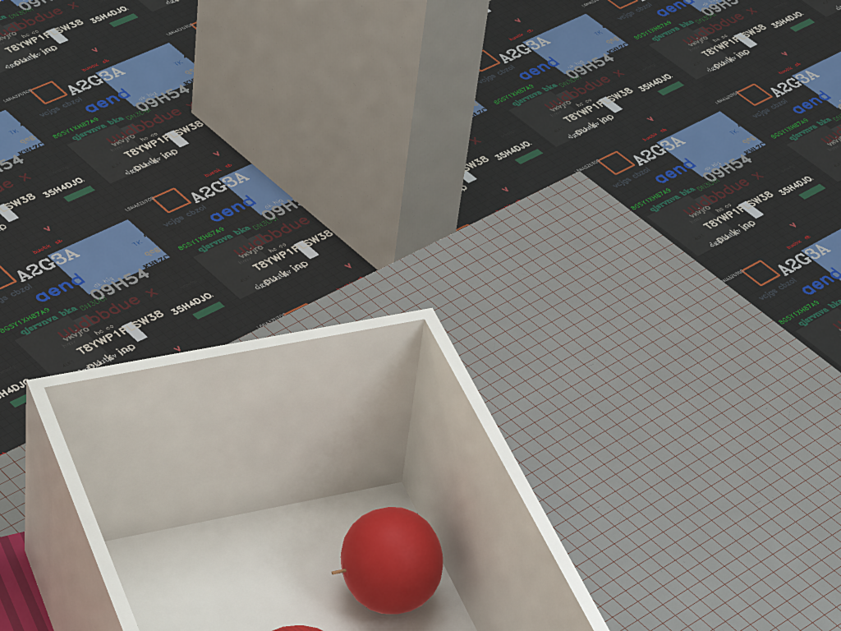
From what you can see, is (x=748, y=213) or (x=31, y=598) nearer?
(x=31, y=598)

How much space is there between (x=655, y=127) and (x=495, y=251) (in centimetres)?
165.5

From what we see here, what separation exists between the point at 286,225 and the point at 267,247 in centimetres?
5.4

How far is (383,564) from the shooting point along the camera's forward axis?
6.383 feet

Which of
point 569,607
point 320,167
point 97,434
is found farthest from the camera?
point 320,167

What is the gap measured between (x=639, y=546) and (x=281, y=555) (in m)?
0.271

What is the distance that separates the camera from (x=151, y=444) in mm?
1970

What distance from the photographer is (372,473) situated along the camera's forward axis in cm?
207.8

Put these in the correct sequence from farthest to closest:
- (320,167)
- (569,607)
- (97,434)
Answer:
1. (320,167)
2. (97,434)
3. (569,607)

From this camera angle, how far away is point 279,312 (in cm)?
356.2

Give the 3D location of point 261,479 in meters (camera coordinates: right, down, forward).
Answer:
(-0.117, 0.121, 2.037)

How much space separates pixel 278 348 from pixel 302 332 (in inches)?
0.90

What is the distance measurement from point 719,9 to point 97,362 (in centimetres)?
122.6

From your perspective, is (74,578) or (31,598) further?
(31,598)

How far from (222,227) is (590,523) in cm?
165.5

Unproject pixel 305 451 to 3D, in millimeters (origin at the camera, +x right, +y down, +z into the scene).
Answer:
(-84, 100, 2035)

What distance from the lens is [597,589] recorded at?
2041 mm

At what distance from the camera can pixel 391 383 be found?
201.9 cm

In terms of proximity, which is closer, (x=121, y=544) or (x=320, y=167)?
(x=121, y=544)

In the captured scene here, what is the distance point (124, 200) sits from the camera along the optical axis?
3.697 meters

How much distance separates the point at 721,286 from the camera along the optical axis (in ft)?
7.586

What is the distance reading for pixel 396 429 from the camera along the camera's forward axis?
2.054m

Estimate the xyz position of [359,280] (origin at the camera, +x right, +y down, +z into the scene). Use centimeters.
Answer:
(-5.0, -2.9, 227.1)
